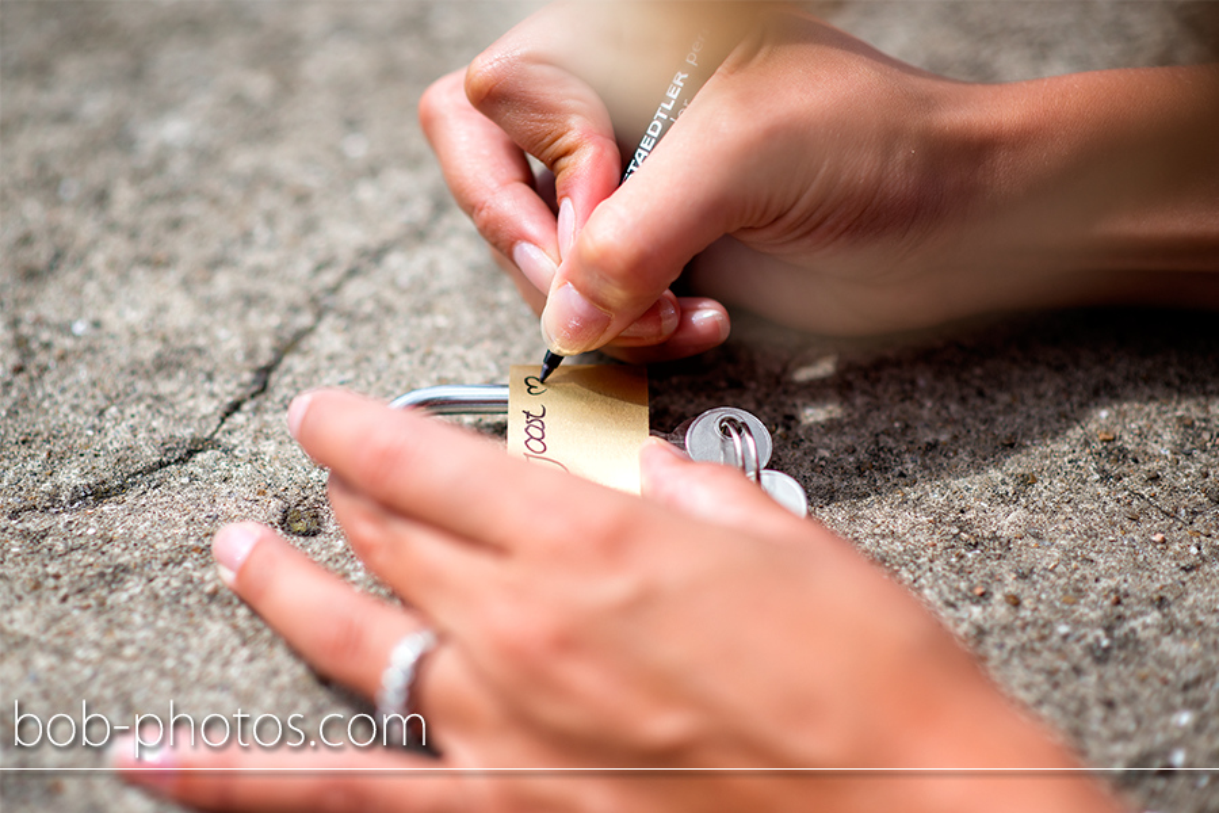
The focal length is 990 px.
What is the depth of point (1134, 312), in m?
0.248
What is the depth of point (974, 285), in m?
0.234
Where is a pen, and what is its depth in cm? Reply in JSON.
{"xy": [660, 128], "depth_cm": 20.9}
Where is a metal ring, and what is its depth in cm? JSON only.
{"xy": [401, 682], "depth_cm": 15.4}
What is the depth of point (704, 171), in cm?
18.5
